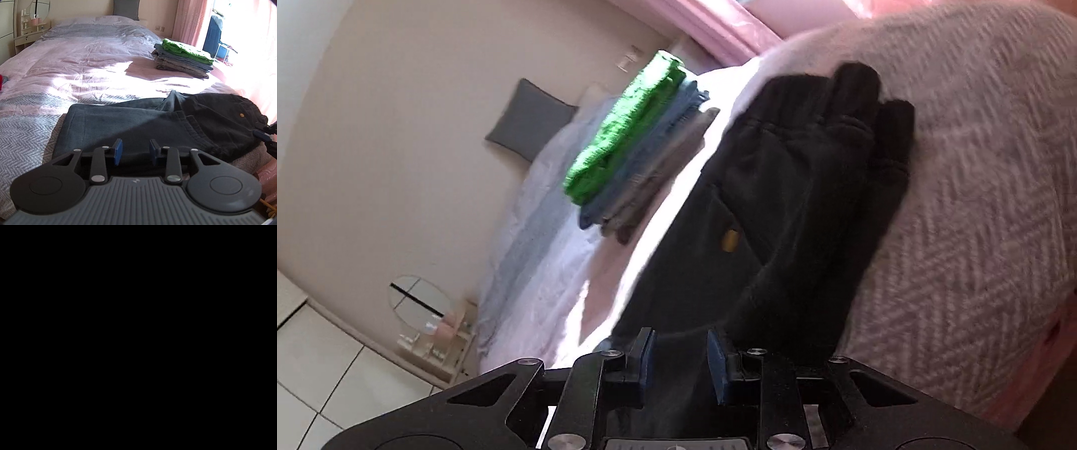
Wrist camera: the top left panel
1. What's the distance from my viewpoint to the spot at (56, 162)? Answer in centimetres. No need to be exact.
Somewhere near 7 cm.
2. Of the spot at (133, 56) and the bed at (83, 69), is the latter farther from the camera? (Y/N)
N
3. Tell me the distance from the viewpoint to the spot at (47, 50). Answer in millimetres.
Roughly 687 mm from the viewpoint.
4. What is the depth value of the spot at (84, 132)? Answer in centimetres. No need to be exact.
Looks like 19 cm.
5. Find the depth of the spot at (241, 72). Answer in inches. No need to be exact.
Around 34 in.
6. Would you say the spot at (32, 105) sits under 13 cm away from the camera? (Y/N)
N
